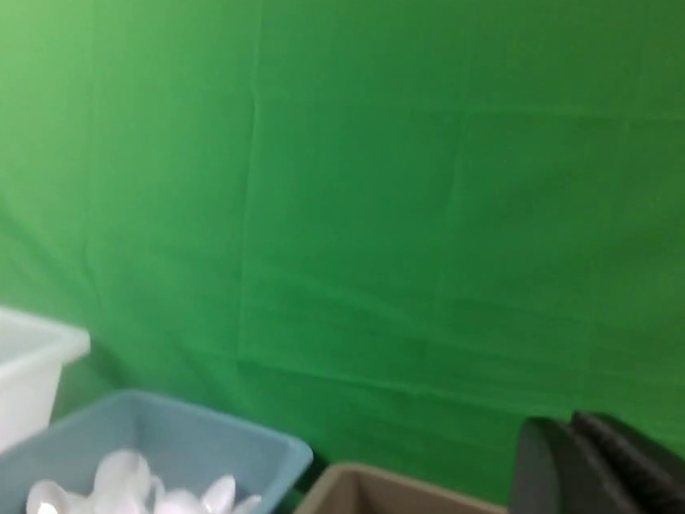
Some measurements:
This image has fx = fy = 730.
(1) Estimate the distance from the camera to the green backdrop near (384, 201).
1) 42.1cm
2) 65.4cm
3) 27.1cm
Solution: 2)
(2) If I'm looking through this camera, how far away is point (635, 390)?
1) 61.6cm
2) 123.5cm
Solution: 1)
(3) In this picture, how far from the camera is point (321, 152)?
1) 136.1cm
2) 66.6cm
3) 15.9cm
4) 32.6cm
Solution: 2)
